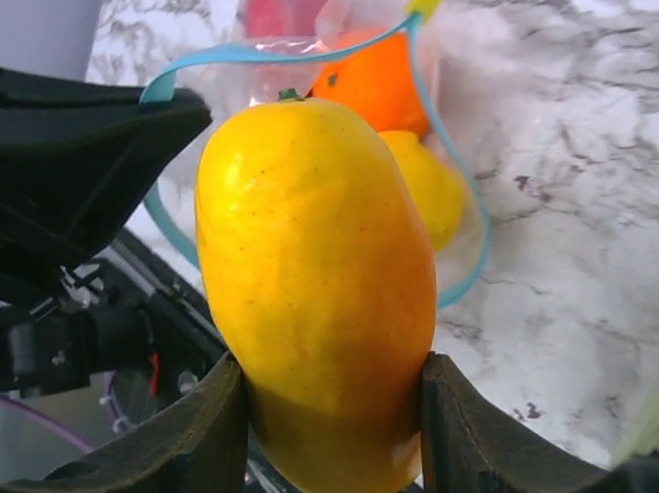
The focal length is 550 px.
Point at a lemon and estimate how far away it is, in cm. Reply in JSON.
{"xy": [432, 184], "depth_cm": 26.9}
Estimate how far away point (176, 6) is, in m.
0.501
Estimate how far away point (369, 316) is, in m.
0.117
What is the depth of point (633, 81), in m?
0.284
